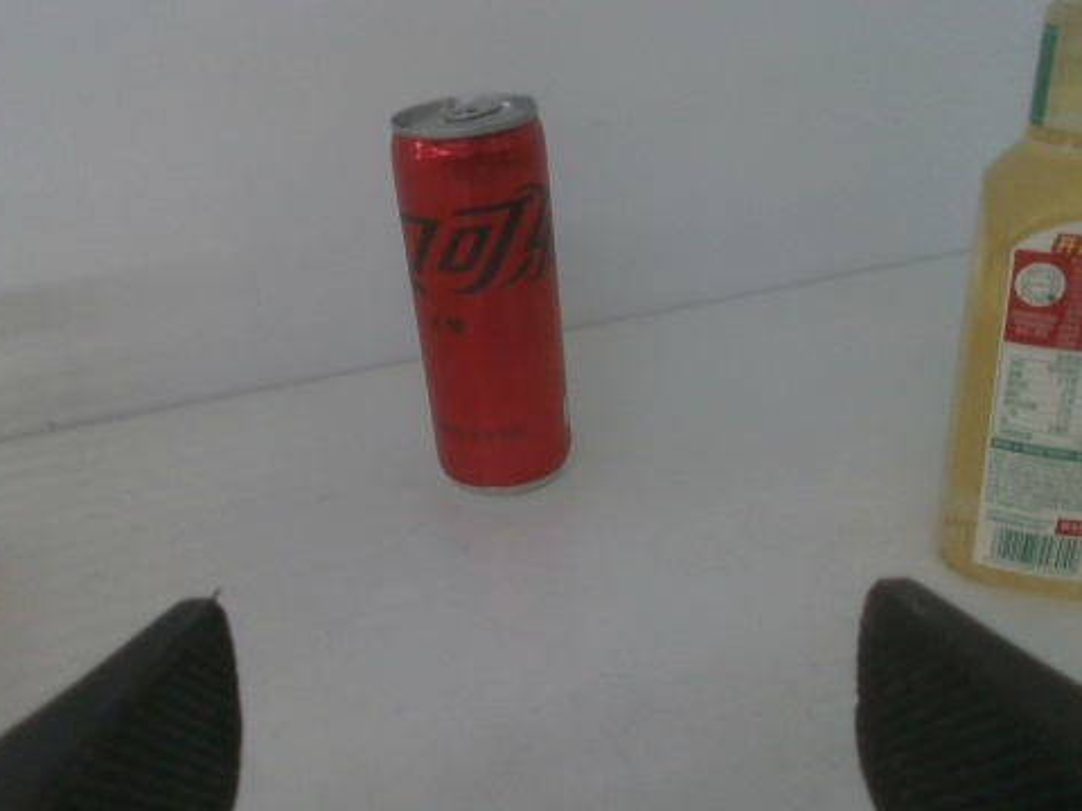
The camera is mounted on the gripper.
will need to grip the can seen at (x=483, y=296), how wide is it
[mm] 52 mm
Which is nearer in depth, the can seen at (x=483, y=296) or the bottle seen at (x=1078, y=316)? the bottle
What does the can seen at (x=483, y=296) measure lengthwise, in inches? 5.9 in
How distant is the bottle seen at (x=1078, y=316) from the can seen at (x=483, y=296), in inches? 7.3 in
